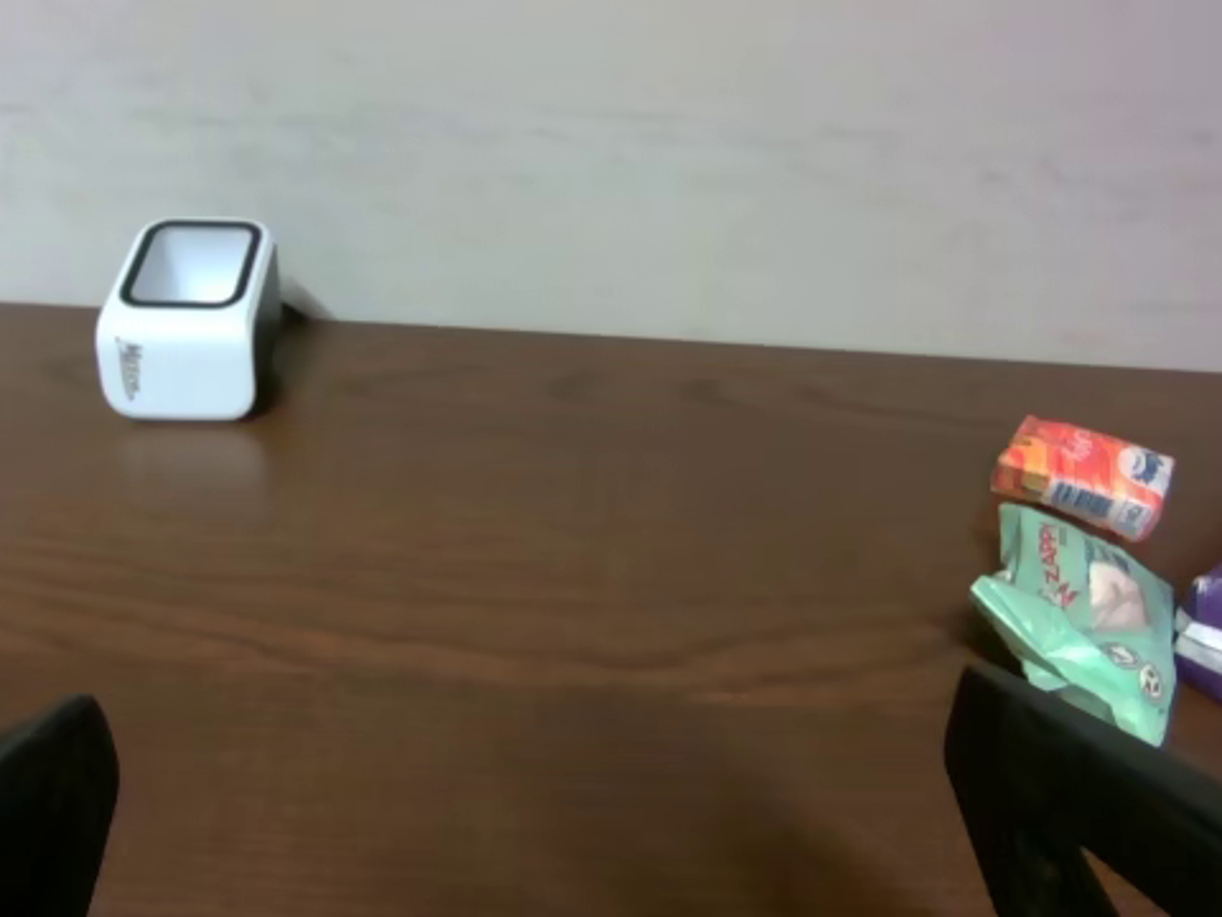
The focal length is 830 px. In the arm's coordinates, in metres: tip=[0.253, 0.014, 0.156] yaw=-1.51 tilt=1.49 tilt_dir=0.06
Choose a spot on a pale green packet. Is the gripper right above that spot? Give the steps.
Pale green packet: pixel (1075, 607)
Where the gripper would land: below the image
Gap right in the image: about 0.232 m
Gap up in the image: about 0.197 m
Image right, in the arm's axes = (cos(yaw), sin(yaw)) = (cos(-1.51), sin(-1.51)) = (0.061, -0.998)
Image up, in the arm's axes = (-sin(yaw), cos(yaw)) = (0.998, 0.061)
Move = gap right * image right + gap up * image up = 0.232 * (0.061, -0.998) + 0.197 * (0.998, 0.061) = (0.211, -0.220) m
New position = tip + move = (0.253, 0.014) + (0.211, -0.220) = (0.464, -0.206) m
Length of the move = sqrt(0.211^2 + (-0.220)^2) = 0.305 m
Lined up (within 0.02 m)? 0.305 >= 0.02, so no
